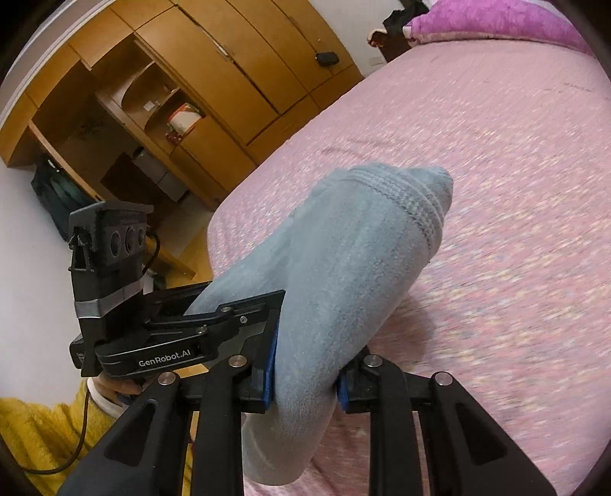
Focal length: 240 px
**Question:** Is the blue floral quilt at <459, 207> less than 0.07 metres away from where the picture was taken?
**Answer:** No blue floral quilt in this image.

